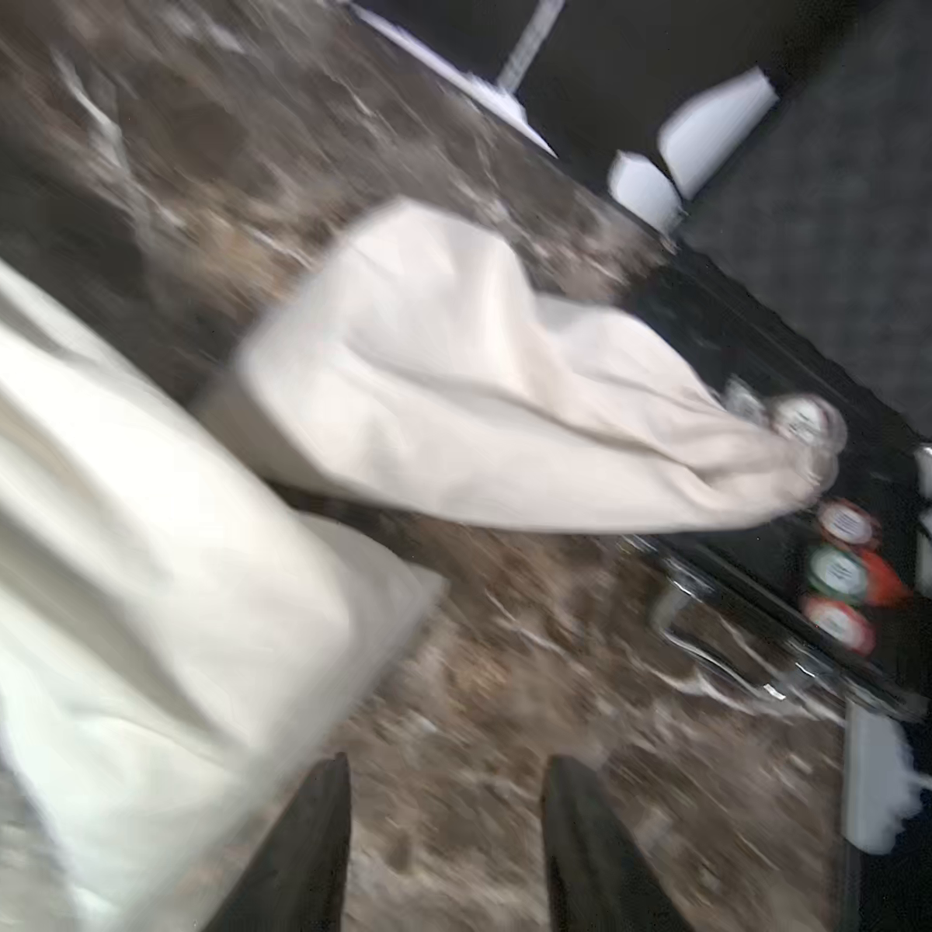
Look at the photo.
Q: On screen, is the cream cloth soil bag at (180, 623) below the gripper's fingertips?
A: no
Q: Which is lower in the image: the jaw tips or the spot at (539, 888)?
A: the spot at (539, 888)
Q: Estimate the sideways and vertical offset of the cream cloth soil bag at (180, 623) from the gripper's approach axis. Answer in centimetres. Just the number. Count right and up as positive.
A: (-8.6, -2.7)
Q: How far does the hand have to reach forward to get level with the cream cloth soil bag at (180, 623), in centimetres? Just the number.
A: 6.9
